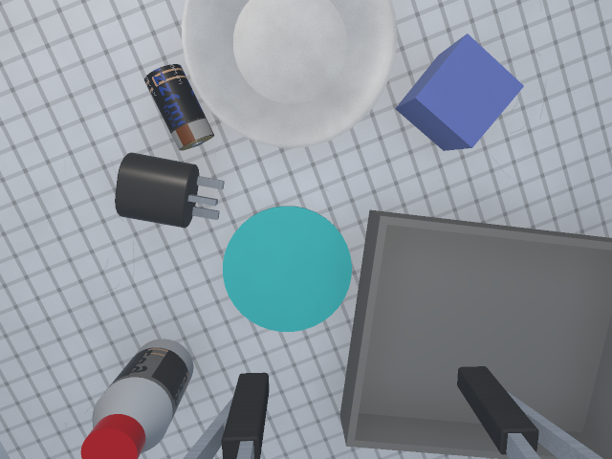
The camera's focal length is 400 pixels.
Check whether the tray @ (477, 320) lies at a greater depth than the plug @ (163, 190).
yes

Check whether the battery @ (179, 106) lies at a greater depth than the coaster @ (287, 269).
no

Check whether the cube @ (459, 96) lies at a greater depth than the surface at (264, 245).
no

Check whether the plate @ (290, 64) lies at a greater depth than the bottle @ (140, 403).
yes

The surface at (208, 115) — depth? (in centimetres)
28.6 cm

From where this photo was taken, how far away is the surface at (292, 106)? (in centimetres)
28.2 cm

